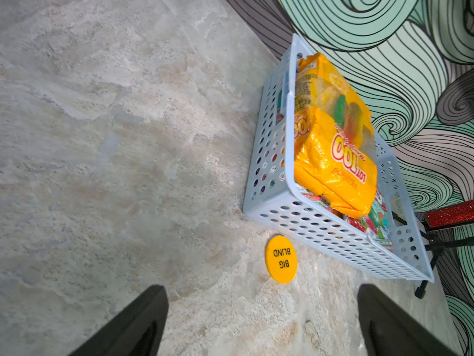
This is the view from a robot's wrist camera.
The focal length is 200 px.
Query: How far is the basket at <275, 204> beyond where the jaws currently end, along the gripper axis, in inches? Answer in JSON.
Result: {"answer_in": 3.7}
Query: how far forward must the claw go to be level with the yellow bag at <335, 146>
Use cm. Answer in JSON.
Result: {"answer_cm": 14.3}
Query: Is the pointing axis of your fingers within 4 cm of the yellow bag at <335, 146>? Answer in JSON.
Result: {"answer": false}
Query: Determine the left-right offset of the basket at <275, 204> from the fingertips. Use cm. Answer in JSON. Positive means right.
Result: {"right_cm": 1.3}
